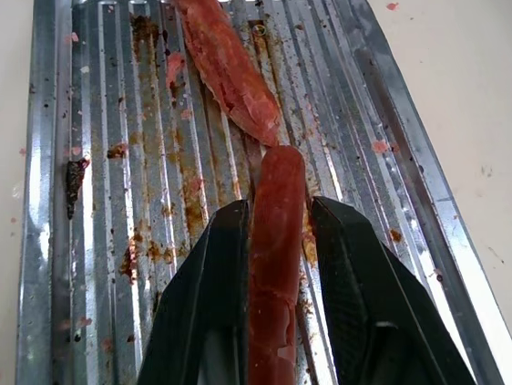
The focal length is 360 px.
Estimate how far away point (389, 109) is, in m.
0.159
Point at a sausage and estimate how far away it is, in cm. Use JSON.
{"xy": [238, 87], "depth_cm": 14.1}
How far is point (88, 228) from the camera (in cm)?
12.9
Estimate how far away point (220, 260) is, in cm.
6.9
